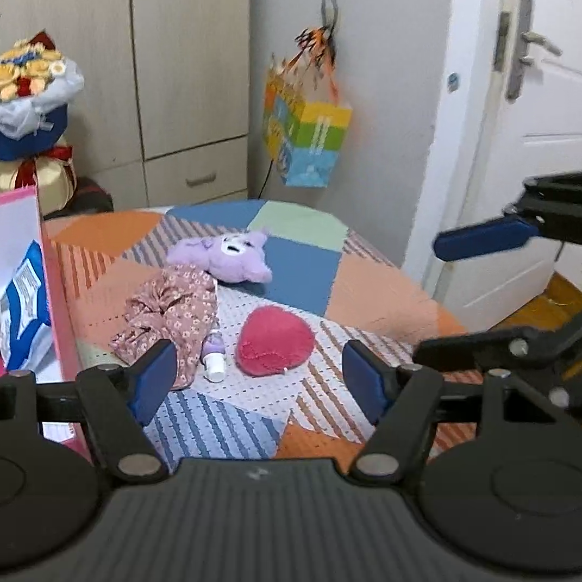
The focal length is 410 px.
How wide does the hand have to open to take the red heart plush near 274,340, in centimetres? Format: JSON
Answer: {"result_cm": 5.9}
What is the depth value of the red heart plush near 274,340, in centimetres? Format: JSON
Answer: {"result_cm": 31.9}
